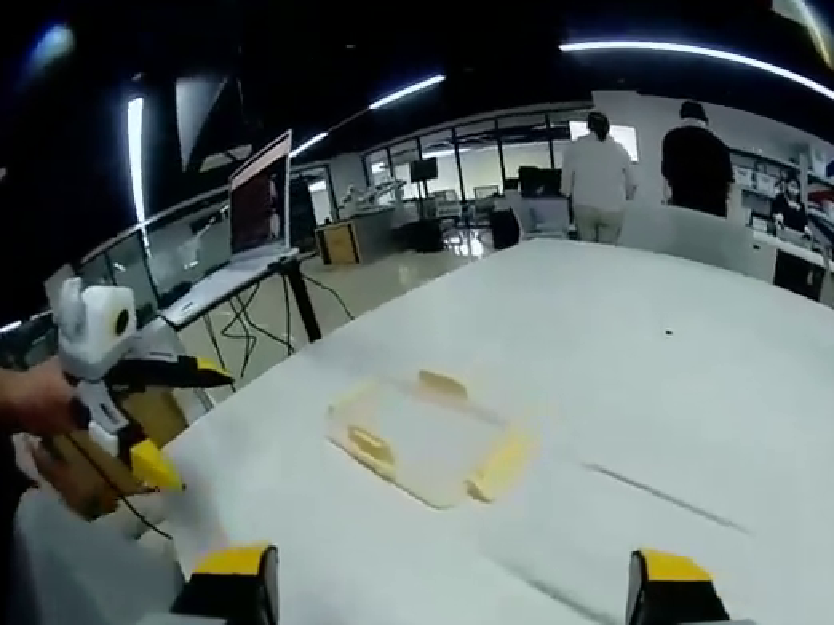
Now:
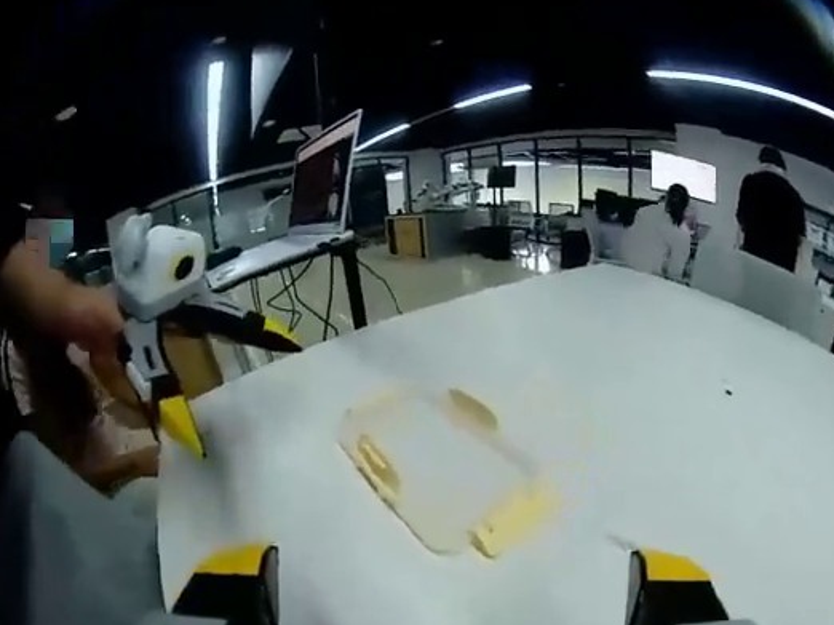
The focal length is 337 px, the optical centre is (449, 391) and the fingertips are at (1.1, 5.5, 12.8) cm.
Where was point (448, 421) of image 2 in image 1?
[421, 399]
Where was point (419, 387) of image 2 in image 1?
[389, 375]
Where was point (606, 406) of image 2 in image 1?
[561, 362]
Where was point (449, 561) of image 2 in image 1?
[451, 512]
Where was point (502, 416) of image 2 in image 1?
[469, 385]
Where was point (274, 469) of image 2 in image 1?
[268, 475]
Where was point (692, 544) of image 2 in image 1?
[663, 460]
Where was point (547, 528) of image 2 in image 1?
[530, 468]
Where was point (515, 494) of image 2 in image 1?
[497, 447]
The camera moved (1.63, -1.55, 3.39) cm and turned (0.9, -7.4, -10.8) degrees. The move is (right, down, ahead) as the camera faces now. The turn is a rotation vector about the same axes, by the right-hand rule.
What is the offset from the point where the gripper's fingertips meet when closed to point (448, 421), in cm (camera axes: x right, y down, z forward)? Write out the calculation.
Same point in image 1: (421, 399)
Lens distortion: small
Without the rotation = (421, 399) rotated by (-0.9, 7.4, 10.8) degrees = (463, 403)
Disparity in y = 403 - 421 = -18 px
Pixels from centre = 403 - 391 = 12 px
Depth = (focal length × move down - pixels from centre × move ahead) / disparity = (337 × (-1.55) - 12 × 3.39) / (-18) = (-522.35 - 40.68) / (-18) = -563.03 / (-18) = 31.3 cm
Right of the camera = (x - centre x) × depth / focal length = (448 - 449) × 31.3 / 337 = -0.1 cm
Down from the camera = (y - centre y) × depth / focal length = (421 - 391) × 31.3 / 337 = 2.8 cm
From the fingertips = (right, down, depth) - fingertips = (-0.1, 2.8, 31.3) - (1.1, 5.5, 12.8) = (-1.2, -2.7, 18.5) cm
If I closed now, would that point be between the fingertips? no
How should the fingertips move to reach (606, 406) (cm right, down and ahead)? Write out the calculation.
Same point in image 1: (561, 362)
Lens distortion: too large to triangulate
Estimated depth ≈ 32.3 cm
Right of the camera ≈ 16.3 cm
Down from the camera ≈ 1.6 cm
From the fingertips = (right, down, depth) - fingertips = (16.3, 1.6, 32.3) - (1.1, 5.5, 12.8) = (15.2, -3.9, 19.5) cm
If I closed now, would that point be between the fingertips? no
